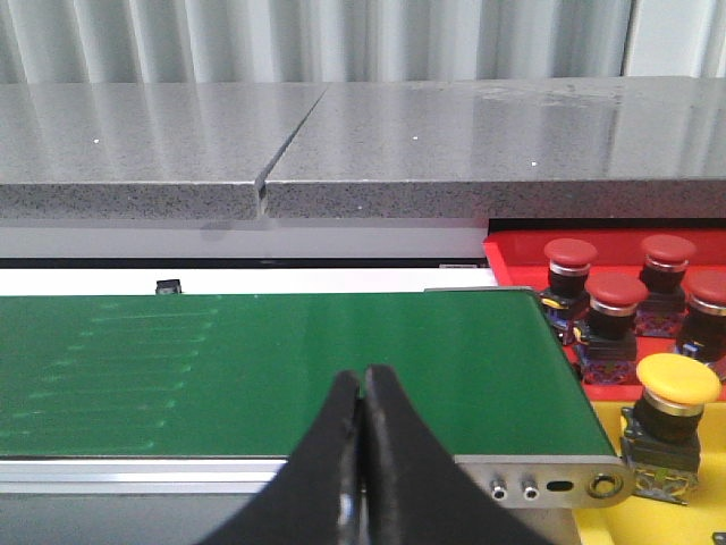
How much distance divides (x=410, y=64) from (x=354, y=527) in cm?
105.3

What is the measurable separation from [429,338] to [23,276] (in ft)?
1.50

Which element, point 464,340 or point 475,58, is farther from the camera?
point 475,58

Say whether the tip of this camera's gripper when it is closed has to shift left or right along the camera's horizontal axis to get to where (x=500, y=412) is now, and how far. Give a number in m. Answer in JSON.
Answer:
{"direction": "right", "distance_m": 0.067}

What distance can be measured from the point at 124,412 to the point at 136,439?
0.02 meters

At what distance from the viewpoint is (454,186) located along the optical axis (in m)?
0.52

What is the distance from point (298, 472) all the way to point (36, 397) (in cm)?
27.9

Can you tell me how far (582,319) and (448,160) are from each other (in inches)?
9.46

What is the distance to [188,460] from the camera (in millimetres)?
257

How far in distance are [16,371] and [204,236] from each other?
272 mm

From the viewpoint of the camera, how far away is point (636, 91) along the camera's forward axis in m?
0.90

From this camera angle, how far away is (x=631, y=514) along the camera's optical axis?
301 millimetres

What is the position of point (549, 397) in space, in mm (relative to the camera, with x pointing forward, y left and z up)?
(287, -97, -71)

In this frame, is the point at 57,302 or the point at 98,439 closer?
the point at 98,439

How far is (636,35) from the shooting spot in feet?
3.33

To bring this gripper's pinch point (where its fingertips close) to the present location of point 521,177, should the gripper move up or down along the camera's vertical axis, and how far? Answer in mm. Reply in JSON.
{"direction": "up", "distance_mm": 108}

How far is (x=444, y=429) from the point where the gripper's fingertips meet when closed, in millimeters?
165

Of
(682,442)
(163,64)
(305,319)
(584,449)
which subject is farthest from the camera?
(163,64)

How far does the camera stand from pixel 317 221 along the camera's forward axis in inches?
22.05

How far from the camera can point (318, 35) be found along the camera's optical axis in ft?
3.36

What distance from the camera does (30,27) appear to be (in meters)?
1.05

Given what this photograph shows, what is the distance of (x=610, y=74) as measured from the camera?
1056mm

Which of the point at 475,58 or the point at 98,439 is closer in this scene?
the point at 98,439

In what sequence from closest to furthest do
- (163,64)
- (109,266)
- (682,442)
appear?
1. (682,442)
2. (109,266)
3. (163,64)

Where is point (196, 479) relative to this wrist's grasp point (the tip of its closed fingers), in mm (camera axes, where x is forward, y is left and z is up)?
(141, 77, -69)

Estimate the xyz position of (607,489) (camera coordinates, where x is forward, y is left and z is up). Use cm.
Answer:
(25.1, -11.0, -10.3)

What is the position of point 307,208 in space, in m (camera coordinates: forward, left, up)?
(0.540, 0.050, 0.049)
